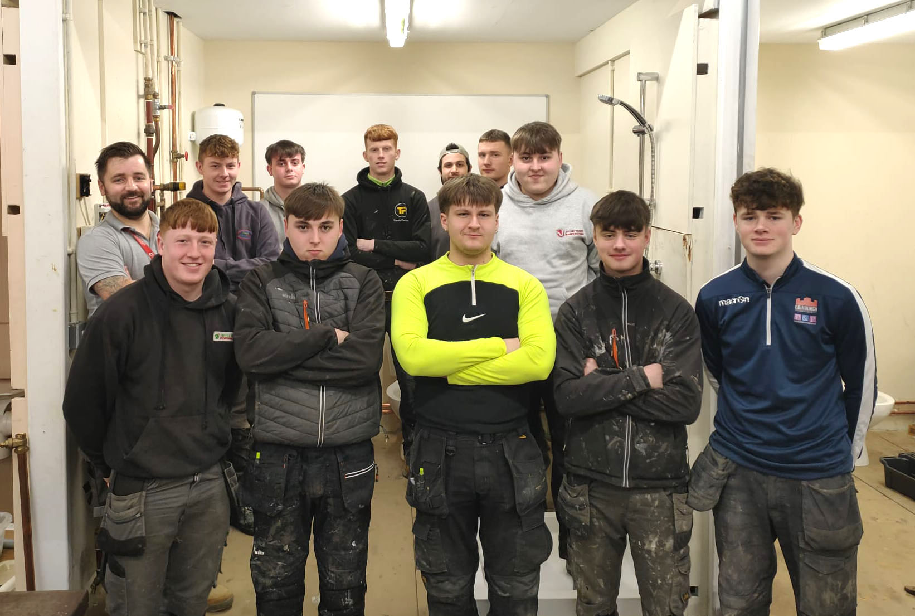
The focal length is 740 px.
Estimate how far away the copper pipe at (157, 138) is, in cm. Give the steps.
Opposite edges: (157, 116), (155, 155)
Actual size ~ 20.4 cm
Apparent size = sqrt((157 - 155)**2 + (155 - 116)**2) = 39 px
Distance from the camera = focal length * actual size / apparent size = 740 * 20.4 / 39 = 387.1 cm
